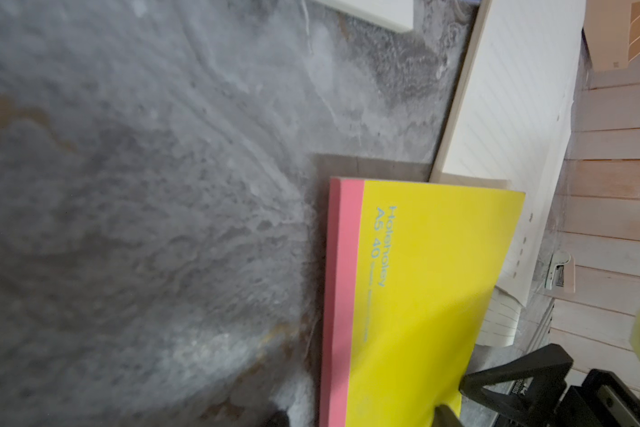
- To get the tool pointing straight at the notebook at (419, 239), which way do I go and by how much, in cm? Answer in JSON. Count right and down as positive.
- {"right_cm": 2.4, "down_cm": -3.4}
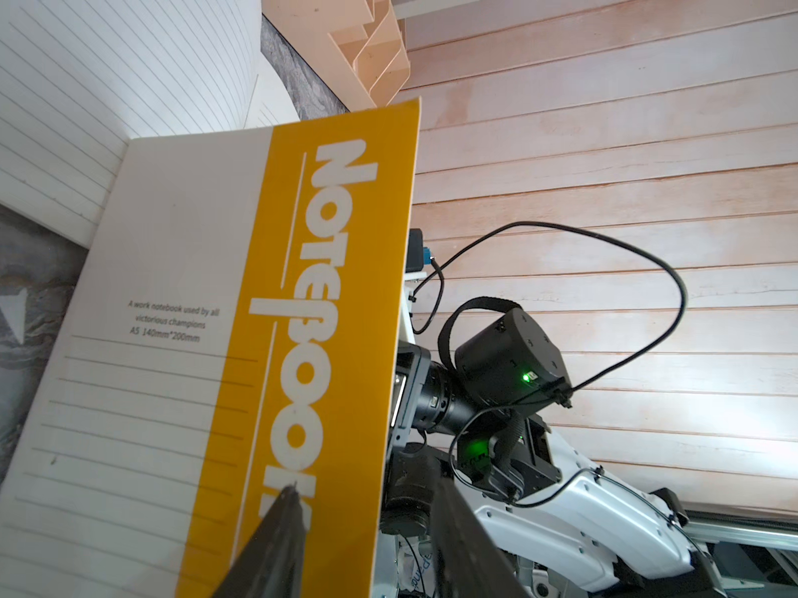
- To get the tool pointing straight at the notebook at (219, 376), which way do I go and by how much, in cm? Answer in JSON. Use signs: + is right and down.
- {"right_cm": -5.1, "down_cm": -1.6}
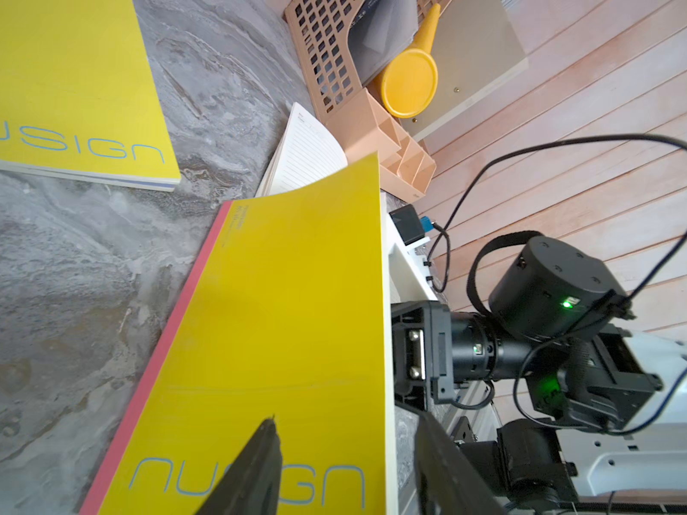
- To get the tool pointing straight at the notebook at (308, 158), which way do I go and by how much, in cm? Answer in JSON. Use signs: + is right and down.
- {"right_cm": -5.0, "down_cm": -3.4}
